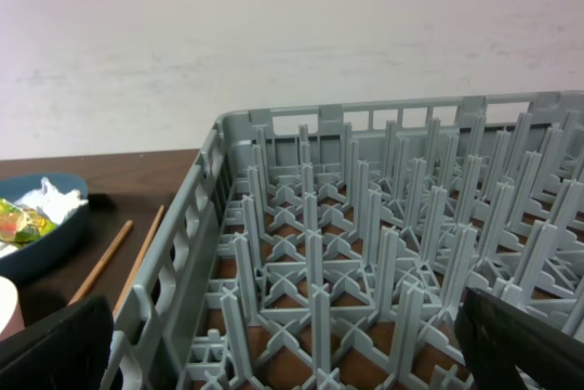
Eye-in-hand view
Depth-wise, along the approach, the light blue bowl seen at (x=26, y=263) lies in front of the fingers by 20.5 centimeters.
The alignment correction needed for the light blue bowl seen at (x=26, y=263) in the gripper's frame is 24.6 centimeters to the left and 13.1 centimeters down.
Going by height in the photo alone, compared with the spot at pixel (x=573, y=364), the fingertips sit higher.
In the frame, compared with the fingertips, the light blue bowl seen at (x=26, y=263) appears higher.
